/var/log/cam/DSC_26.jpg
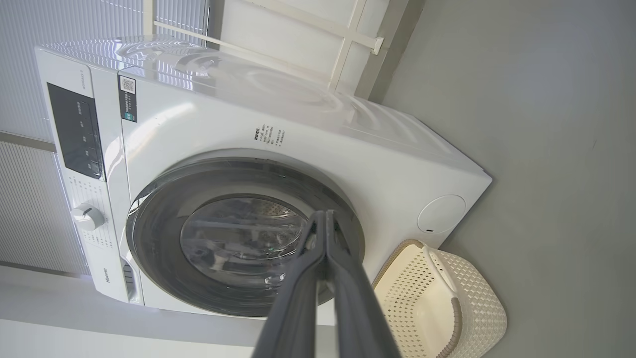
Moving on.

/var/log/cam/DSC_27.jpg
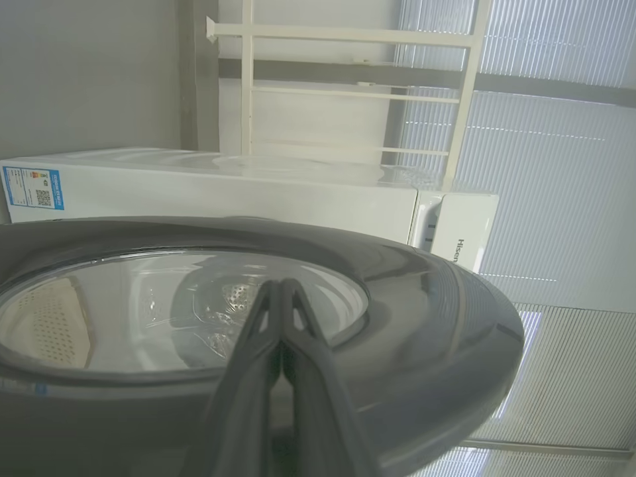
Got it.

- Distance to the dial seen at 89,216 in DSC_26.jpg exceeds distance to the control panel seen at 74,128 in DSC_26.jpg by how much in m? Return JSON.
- {"estimate_m": 0.071}
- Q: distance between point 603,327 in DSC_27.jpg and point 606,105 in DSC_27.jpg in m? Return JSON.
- {"estimate_m": 0.911}
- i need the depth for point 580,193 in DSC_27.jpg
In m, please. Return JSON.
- {"estimate_m": 1.251}
